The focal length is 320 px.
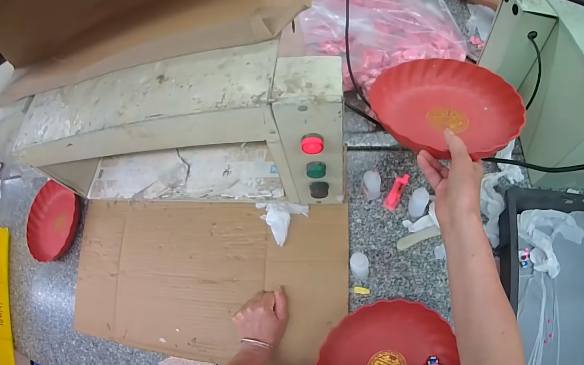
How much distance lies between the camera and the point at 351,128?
67.3 cm

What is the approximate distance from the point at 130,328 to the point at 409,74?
30.18 inches

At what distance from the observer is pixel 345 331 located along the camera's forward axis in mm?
478

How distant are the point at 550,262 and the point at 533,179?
189 mm

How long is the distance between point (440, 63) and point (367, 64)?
16.4cm

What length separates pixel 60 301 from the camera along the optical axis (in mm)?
652

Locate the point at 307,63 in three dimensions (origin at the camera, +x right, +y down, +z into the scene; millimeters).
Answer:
(18, -148, 377)

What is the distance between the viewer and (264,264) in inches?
22.88

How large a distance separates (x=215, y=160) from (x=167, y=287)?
286 mm

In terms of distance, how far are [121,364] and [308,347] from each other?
439mm

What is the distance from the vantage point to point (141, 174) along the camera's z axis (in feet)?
2.301

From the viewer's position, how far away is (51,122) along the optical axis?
462mm

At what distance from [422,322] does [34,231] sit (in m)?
1.029

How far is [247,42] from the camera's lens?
0.407 meters

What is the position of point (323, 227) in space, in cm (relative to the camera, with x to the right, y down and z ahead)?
(5.8, 8.3, 58.3)

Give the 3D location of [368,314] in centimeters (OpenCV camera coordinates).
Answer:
(12.5, 21.5, 48.3)

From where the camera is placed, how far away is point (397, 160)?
62.2cm

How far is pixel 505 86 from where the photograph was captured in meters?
0.427
